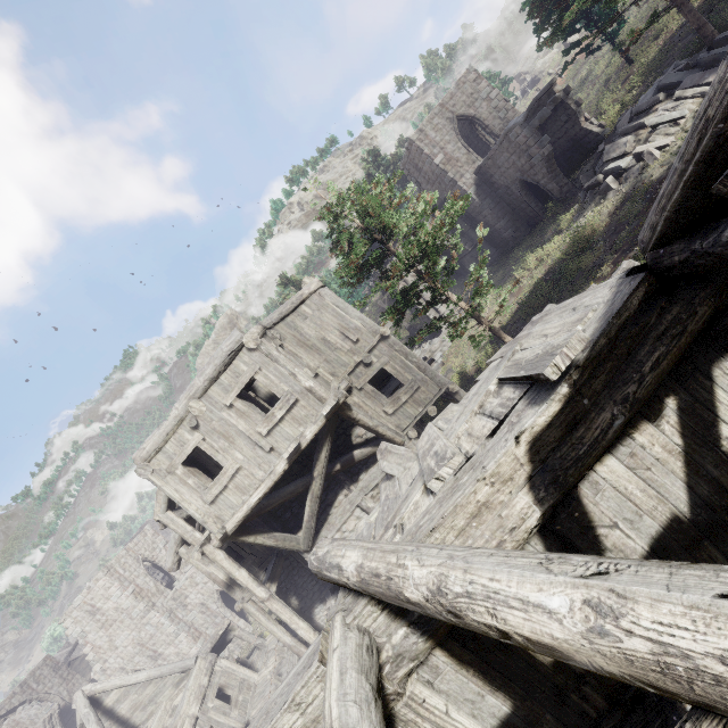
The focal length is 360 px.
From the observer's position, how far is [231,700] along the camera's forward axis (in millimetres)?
16047

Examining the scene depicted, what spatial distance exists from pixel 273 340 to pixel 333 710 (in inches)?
351

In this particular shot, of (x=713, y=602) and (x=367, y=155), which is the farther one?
(x=367, y=155)

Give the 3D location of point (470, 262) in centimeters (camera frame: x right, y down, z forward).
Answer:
(813, -778, 2783)

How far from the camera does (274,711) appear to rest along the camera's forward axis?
3.39 metres

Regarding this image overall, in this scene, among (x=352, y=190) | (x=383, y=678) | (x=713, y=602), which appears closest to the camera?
(x=713, y=602)

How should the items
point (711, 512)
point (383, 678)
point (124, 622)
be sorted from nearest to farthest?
point (383, 678)
point (711, 512)
point (124, 622)

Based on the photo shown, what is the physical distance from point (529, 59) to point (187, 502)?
98673 millimetres

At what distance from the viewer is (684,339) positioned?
3338 millimetres

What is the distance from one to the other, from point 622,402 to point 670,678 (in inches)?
104

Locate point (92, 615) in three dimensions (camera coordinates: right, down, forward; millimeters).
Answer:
(-17631, 16375, 23656)

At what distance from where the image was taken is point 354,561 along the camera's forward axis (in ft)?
10.6

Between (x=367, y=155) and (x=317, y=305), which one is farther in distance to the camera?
(x=367, y=155)

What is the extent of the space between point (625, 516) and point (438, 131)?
84.0 feet

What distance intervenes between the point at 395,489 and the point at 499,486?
87.6 inches

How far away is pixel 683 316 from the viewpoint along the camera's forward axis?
3.33m

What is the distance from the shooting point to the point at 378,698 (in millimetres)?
2736

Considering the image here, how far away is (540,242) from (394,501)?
20.1 meters

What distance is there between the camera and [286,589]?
17.0 meters

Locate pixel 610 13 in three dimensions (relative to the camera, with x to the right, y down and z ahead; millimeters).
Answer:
(13373, -19055, 19766)

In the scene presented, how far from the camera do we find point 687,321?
3330 millimetres

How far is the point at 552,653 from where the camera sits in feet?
5.33

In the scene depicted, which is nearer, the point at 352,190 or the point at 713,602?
the point at 713,602
